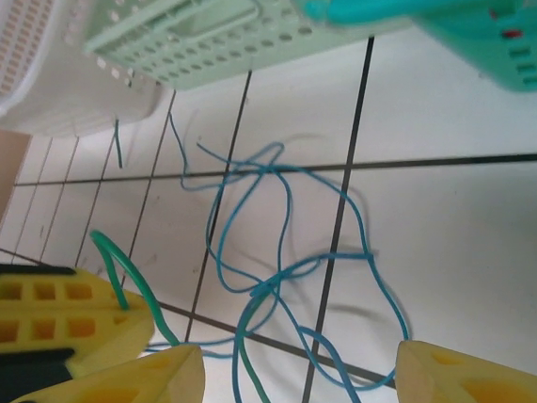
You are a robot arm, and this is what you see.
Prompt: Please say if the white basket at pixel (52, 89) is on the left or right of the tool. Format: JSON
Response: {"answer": "left"}

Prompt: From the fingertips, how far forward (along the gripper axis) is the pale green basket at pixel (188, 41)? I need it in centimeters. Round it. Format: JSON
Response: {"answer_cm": 20}

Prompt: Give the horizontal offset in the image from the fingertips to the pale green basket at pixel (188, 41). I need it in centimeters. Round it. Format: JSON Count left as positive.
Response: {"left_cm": 7}

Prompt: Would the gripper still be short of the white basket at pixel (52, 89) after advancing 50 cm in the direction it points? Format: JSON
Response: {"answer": false}

